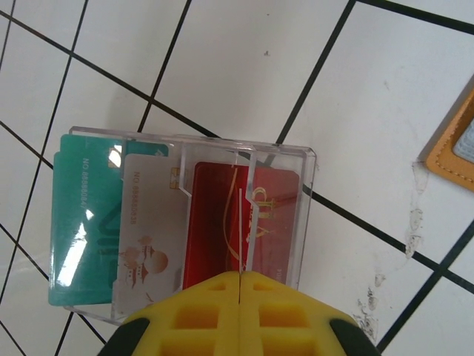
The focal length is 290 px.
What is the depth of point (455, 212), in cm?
13.3
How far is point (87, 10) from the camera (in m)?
0.234
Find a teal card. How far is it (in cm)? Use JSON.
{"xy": [87, 185], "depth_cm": 15.4}
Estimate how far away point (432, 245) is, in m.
0.137
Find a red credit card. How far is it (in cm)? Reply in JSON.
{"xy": [219, 183], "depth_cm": 13.9}
